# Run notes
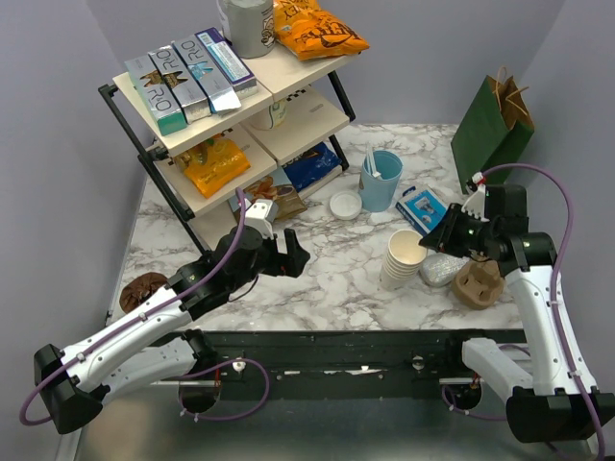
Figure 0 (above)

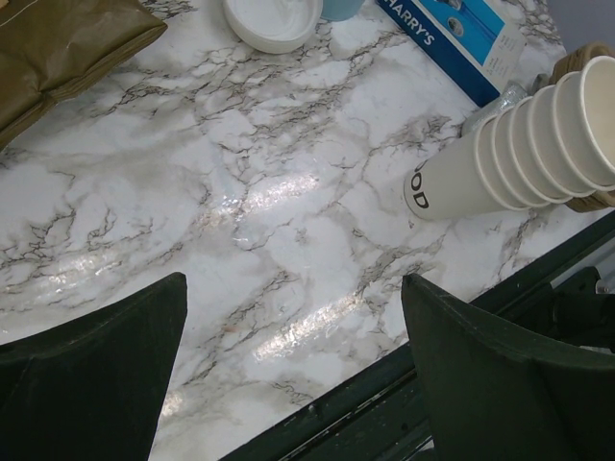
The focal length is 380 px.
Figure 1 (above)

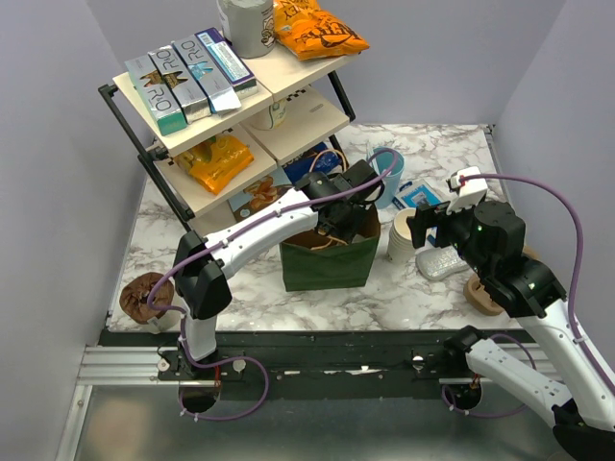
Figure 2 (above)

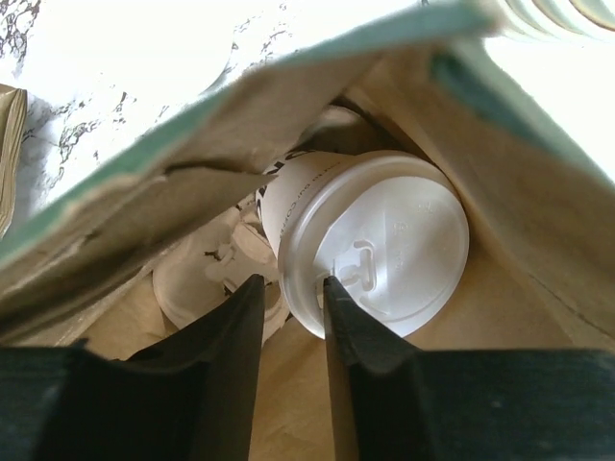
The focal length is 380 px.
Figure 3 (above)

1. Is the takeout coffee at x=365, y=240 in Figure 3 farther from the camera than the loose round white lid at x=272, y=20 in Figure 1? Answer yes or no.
no
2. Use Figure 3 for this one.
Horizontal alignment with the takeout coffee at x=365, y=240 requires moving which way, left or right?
right
